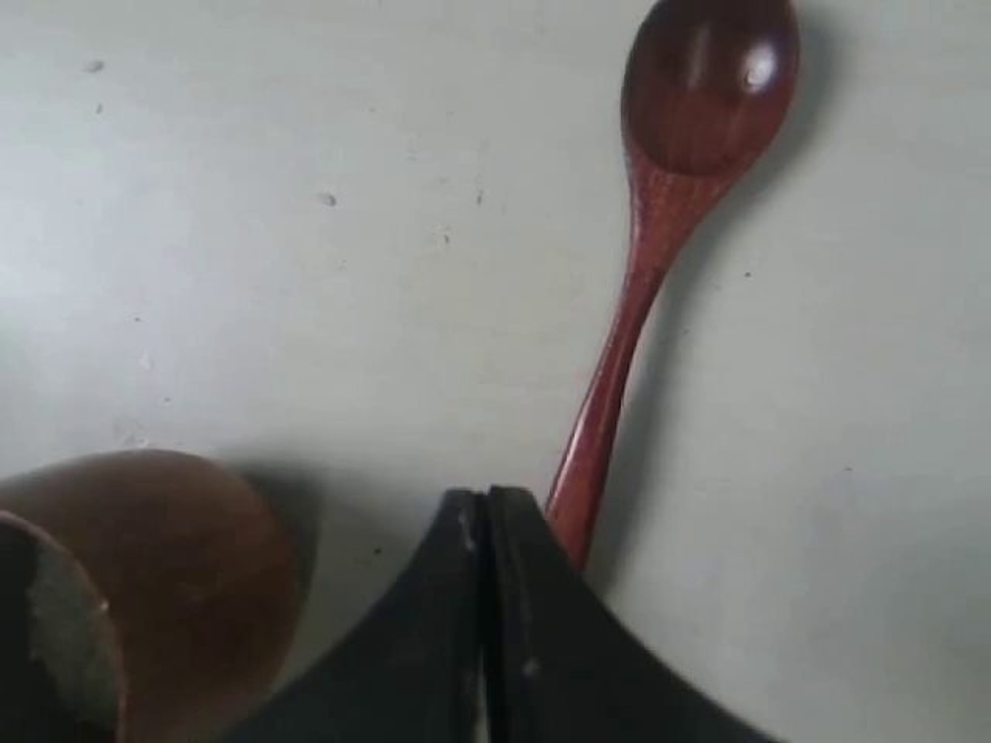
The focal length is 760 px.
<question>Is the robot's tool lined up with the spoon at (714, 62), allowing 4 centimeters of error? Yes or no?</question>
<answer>no</answer>
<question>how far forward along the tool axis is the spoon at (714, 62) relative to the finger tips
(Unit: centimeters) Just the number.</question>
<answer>9.0</answer>
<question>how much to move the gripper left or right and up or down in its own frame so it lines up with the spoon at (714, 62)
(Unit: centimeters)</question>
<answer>5.4 to the right / 7.0 up</answer>
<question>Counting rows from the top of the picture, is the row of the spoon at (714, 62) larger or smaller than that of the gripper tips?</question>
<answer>smaller</answer>
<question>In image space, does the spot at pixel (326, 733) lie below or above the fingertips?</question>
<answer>below</answer>
